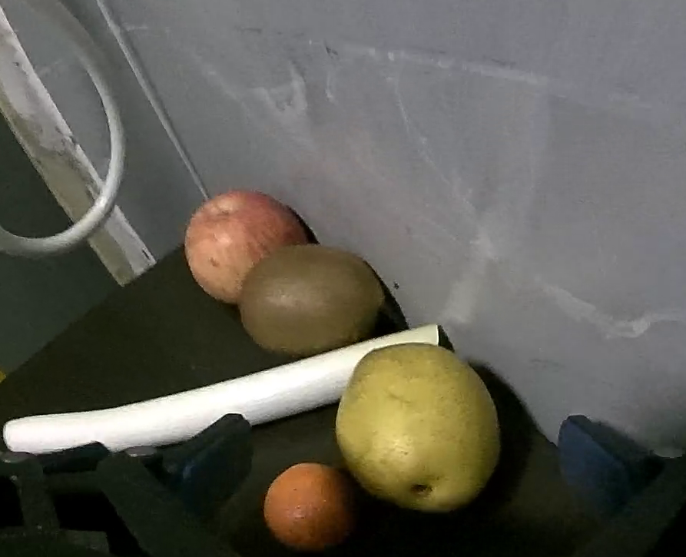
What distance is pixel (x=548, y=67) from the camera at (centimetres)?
about 9.6 cm

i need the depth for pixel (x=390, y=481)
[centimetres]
about 16.7 cm

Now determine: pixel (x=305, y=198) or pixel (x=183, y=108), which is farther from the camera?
pixel (x=183, y=108)

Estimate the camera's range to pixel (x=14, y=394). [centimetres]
about 34.9 cm

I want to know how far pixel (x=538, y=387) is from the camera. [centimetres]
about 18.4 cm

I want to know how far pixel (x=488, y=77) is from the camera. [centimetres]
about 11.2 cm

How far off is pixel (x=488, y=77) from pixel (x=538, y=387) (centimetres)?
about 11.2 cm

